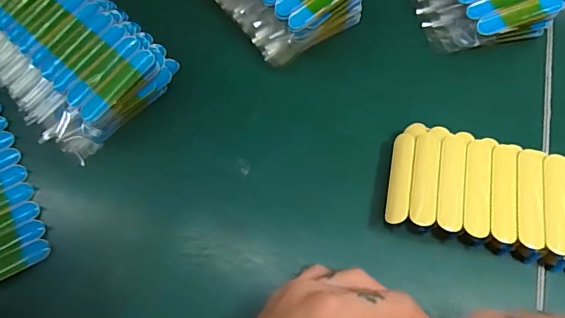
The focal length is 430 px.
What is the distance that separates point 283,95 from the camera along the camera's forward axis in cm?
31.9

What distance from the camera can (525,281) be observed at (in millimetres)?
266

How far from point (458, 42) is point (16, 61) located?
0.318 metres

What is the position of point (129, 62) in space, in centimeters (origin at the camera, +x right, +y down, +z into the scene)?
(-10.4, -6.5, 28.9)

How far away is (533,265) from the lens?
268 mm

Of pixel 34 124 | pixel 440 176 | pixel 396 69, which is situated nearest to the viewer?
pixel 440 176

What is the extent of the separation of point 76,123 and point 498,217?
0.272 m

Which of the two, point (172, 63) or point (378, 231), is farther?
point (172, 63)

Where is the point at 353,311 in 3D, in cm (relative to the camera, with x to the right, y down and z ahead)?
(3.2, 6.9, 19.6)

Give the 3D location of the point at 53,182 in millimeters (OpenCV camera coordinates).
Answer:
(-161, 17, 300)

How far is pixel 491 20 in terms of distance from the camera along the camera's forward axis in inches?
12.42

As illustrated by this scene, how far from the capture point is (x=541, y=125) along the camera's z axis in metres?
0.308

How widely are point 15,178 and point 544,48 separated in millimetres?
400

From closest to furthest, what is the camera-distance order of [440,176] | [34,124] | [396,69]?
[440,176], [34,124], [396,69]

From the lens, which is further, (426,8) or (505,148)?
(426,8)

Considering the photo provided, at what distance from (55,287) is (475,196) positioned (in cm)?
27.7

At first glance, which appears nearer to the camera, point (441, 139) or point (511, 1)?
point (441, 139)

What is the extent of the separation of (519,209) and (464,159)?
4.2 cm

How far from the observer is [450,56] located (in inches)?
12.70

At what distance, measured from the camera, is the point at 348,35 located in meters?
0.342

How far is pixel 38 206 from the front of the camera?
290mm

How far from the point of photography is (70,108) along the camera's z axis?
0.284 meters

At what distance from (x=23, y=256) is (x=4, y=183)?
0.056m
